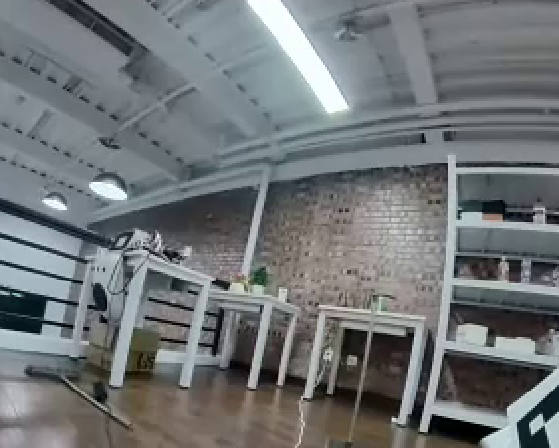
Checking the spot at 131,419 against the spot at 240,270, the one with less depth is the spot at 131,419.
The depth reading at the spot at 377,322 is 2.0 m.
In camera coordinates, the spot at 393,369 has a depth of 2.3 m.
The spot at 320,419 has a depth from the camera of 1.5 m.
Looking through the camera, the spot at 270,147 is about 3.6 m away.
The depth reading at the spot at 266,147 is 3.7 m.
